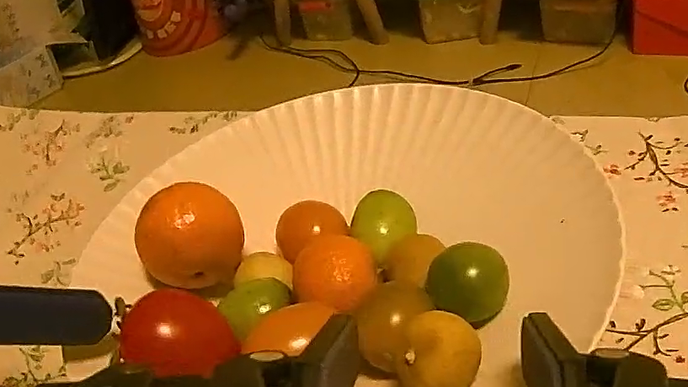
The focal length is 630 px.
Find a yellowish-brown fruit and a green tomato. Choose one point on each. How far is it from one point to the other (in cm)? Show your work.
Yellowish-brown fruit: at (441, 361), depth ≈ 16.9 cm
Green tomato: at (469, 277), depth ≈ 20.0 cm
Gap across the image ≈ 2.1 cm
Depth gap = 20.0 - 16.9 = 3.1 cm
Distance = sqrt(gap across the image^2 + depth gap^2) = sqrt(2.1^2 + 3.1^2) = 3.7 cm
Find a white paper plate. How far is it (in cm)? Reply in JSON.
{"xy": [488, 170], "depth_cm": 26.3}
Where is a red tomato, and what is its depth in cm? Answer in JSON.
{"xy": [170, 330], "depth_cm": 17.2}
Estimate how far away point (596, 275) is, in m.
0.194
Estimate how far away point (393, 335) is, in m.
0.191
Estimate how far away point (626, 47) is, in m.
1.132
